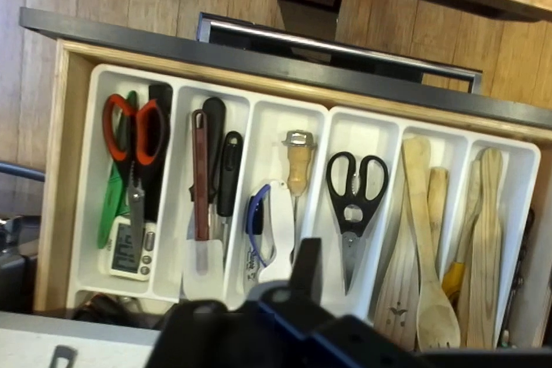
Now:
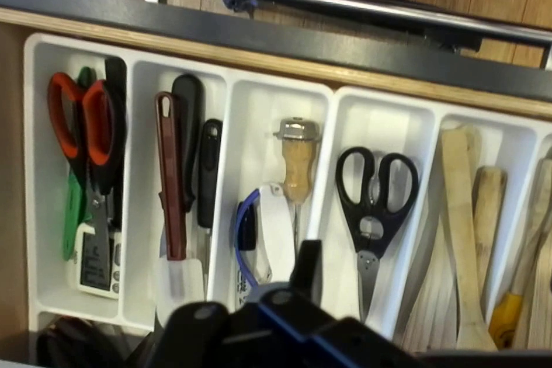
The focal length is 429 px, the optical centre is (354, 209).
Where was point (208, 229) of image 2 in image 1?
[225, 218]
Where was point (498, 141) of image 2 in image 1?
[442, 148]
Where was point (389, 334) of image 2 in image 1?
[368, 295]
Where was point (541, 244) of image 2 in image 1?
[475, 223]
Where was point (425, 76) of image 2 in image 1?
[394, 100]
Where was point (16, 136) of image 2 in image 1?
[74, 143]
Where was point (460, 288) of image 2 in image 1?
[419, 255]
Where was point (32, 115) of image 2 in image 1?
[88, 126]
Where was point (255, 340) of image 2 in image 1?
on the gripper
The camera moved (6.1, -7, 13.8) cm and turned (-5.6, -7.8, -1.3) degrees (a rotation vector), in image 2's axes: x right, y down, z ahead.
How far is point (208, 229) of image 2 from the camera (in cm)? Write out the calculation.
Match in image 1: (225, 218)
Lens distortion: small
With the camera's turn undone = (225, 218) rotated by (5.6, 7.8, 1.3) degrees = (287, 174)
Shift in x = 287 − 208 = 79 px
Pixels from centre = 287 − 354 = -67 px
Depth = (focal length × move right − pixels from centre × move ahead) / shift = (429 × 6.1 − (-67) × 13.8) / 79 = (2616.9 − (-924.6)) / 79 = 3541.5 / 79 = 44.8 cm
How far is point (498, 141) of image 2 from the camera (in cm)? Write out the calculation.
Match in image 1: (442, 148)
Lens distortion: small
With the camera's turn undone = (442, 148) rotated by (5.6, 7.8, 1.3) degrees = (509, 104)
Shift in y = 104 − 141 = -37 px
Pixels from centre = 104 − 209 = -105 px
Depth = (focal length × move down − pixels from centre × move ahead) / shift = (429 × (-7) − (-105) × 13.8) / (-37) = (-3003 − (-1449)) / (-37) = -1554 / (-37) = 42.0 cm
